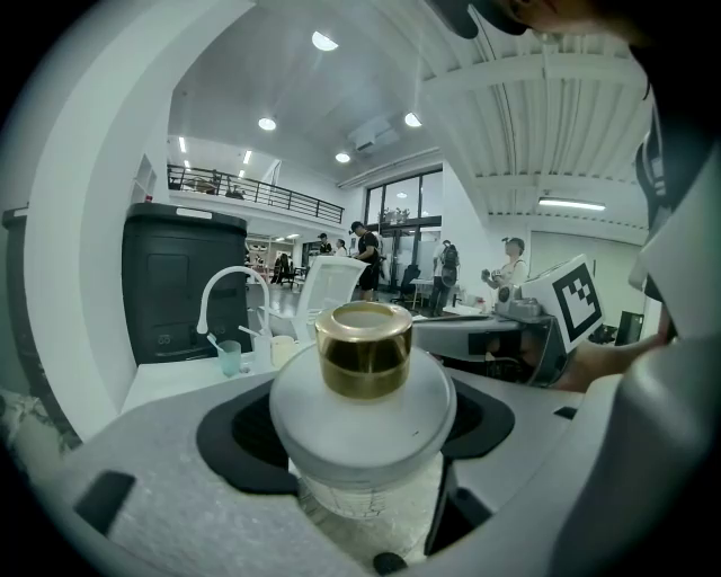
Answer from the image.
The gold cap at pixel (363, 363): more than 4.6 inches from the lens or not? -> no
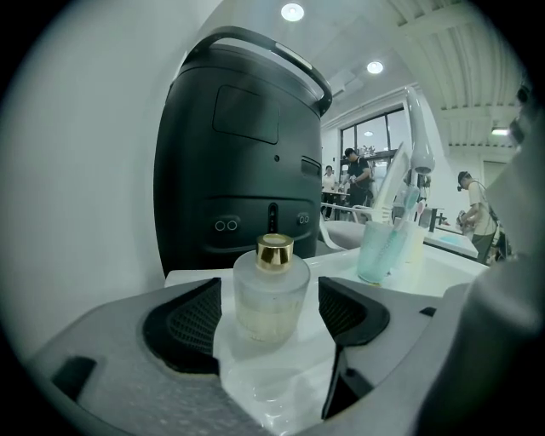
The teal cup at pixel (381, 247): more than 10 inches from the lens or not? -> no
